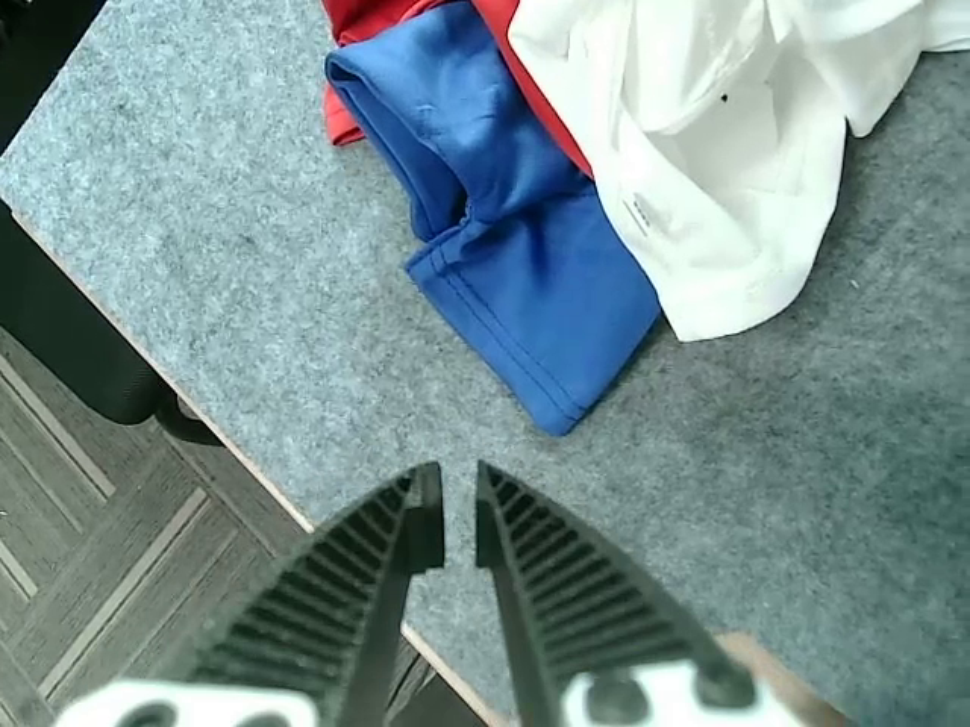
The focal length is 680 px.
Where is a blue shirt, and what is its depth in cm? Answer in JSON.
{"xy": [516, 258], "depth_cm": 28.5}
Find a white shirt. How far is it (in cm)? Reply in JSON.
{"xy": [726, 150], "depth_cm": 23.5}
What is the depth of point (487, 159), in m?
0.24
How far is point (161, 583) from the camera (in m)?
1.12
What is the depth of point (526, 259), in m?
0.28
